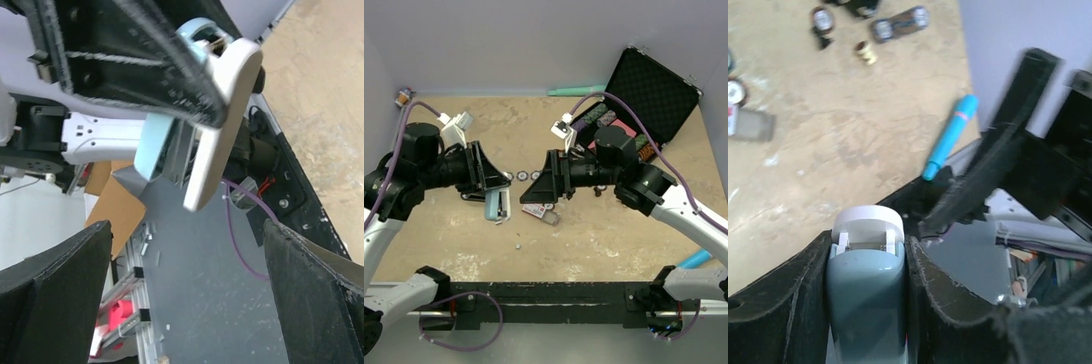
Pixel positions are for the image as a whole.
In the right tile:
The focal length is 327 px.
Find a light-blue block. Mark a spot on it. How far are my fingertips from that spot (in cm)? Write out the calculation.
Where the fingertips would meet: pixel (869, 238), depth ≈ 14.8 cm
Light-blue block: pixel (867, 304), depth ≈ 11.1 cm
Ahead = object depth - fingertip depth = 11.1 - 14.8 = -3.7 cm
Right of the fingertips ≈ 0.1 cm
Down from the fingertips ≈ 1.7 cm
Straight-line distance = √(ahead² + right² + down²) = √((-3.7)² + 0.1² + 1.7²) = 4.1 cm
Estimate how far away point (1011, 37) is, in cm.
72.0
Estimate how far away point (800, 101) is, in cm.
47.1
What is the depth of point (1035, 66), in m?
0.180
